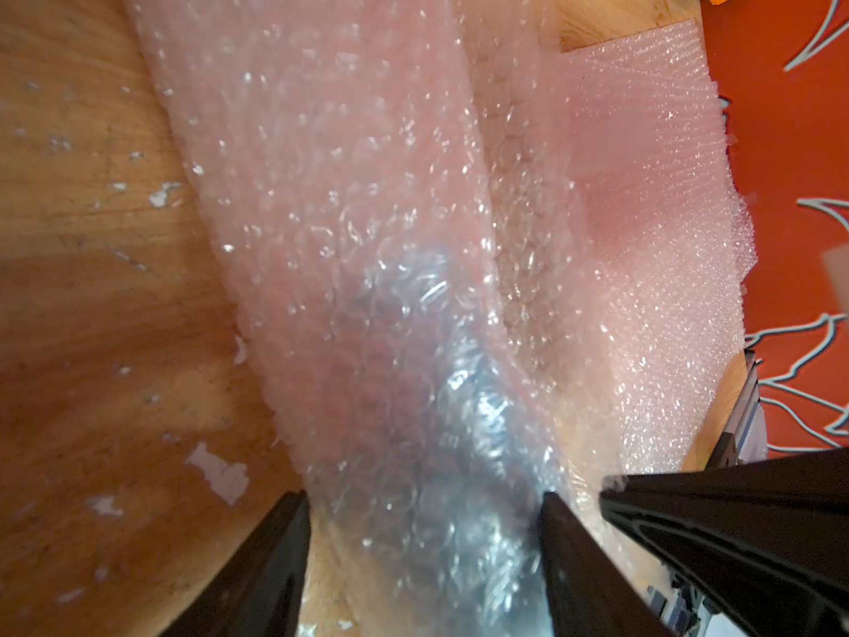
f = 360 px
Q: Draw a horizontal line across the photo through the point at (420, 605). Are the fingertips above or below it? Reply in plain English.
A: The fingertips appear above the point at (420, 605) in the photo.
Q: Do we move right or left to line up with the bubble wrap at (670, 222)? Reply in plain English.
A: In this image, the bubble wrap at (670, 222) sits on the gripper's right.
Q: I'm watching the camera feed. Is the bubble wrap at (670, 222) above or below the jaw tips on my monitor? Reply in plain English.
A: The bubble wrap at (670, 222) appears above the jaw tips in the camera image.
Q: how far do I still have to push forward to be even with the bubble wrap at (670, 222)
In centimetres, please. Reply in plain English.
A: Projected onto the approach axis, the distance from the fingertips to the bubble wrap at (670, 222) comes to 24.2 cm.
